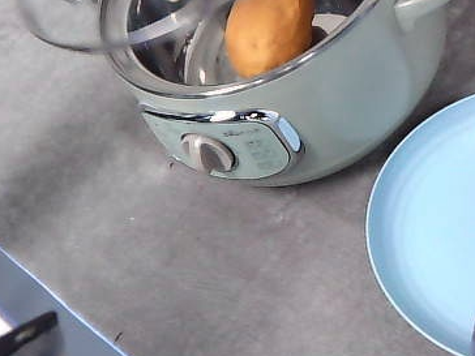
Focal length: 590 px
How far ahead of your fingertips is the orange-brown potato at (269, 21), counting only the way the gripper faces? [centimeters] 33.1
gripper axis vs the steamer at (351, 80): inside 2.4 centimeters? no
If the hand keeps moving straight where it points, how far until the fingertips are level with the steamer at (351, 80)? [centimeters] 26.2
